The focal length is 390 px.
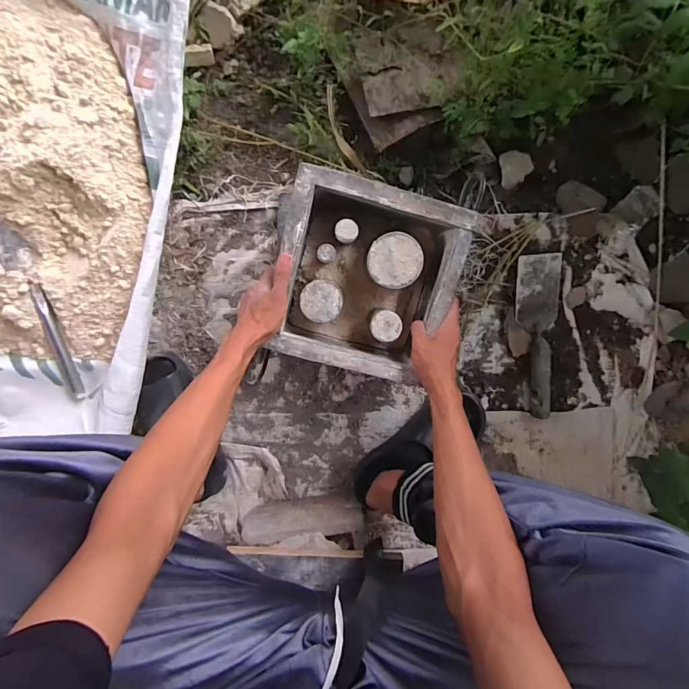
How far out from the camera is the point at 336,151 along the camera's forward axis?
1.978ft

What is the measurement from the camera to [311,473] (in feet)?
2.340

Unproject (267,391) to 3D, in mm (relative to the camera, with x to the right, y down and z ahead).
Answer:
(-136, 82, 696)

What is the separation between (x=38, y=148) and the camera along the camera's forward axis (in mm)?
566

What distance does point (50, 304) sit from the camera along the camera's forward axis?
63.3 centimetres

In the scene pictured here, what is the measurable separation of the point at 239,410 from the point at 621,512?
0.554 meters

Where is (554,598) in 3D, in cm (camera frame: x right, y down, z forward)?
(18.6, 22.5, 35.0)

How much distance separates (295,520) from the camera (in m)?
0.648

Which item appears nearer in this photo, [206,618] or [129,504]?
[129,504]

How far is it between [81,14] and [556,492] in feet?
2.962

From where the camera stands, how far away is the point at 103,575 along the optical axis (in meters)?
0.259

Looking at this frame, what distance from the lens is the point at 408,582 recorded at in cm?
45.7

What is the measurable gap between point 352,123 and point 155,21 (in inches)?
12.32

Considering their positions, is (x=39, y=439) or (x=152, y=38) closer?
(x=39, y=439)

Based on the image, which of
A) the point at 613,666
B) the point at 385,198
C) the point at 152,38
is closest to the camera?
the point at 613,666

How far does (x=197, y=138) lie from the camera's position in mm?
623

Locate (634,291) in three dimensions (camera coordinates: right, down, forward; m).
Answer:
(0.467, -0.086, 0.637)

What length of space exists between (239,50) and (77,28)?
0.231 m

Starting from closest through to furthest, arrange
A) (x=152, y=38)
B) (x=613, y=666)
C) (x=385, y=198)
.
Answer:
(x=613, y=666)
(x=385, y=198)
(x=152, y=38)

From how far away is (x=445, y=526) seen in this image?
40.5 centimetres

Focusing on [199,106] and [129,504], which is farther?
[199,106]

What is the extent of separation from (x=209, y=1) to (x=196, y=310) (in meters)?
0.471

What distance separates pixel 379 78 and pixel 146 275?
0.451m
